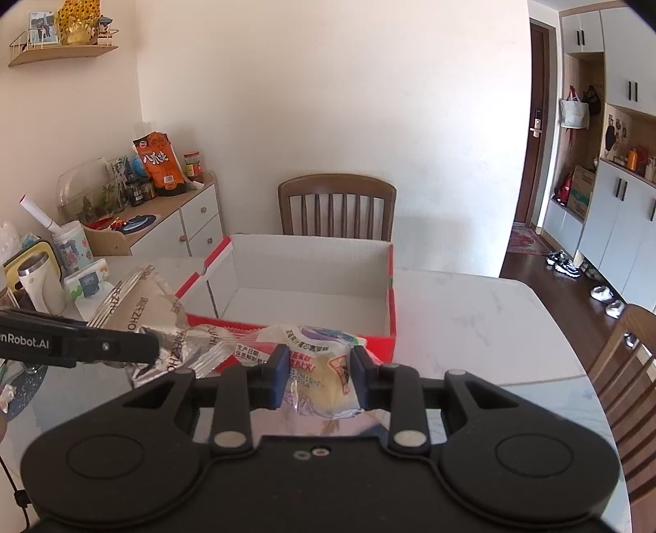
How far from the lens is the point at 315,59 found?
883 mm

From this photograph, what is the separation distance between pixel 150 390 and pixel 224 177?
1247 mm

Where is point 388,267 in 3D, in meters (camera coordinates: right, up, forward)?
(0.100, 0.019, 0.451)

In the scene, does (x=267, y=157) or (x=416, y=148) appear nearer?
(x=416, y=148)

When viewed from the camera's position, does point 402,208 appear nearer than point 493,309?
No

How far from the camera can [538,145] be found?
7.060 ft

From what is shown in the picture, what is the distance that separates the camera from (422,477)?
0.150 feet

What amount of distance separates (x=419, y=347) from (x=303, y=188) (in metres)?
0.853

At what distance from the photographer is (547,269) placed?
6.555 feet

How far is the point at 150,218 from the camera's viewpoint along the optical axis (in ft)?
2.682

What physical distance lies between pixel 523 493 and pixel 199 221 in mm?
1175

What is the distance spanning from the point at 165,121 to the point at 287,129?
21.40 inches

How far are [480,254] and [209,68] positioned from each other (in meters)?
1.383

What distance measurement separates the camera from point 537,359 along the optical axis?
37.5 cm

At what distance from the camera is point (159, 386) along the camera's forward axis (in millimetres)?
76

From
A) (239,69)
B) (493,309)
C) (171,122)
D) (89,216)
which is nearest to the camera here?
(493,309)

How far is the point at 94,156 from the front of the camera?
81.1cm

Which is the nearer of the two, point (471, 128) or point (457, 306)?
point (457, 306)

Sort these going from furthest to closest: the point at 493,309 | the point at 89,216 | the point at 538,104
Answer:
the point at 538,104
the point at 89,216
the point at 493,309

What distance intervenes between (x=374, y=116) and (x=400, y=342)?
2.898 ft

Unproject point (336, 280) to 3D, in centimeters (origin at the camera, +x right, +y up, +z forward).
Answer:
(2.5, 0.1, 50.9)

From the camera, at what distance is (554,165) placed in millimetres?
2078

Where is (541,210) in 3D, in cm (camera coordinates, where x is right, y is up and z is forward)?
(214.2, 68.3, 235.4)
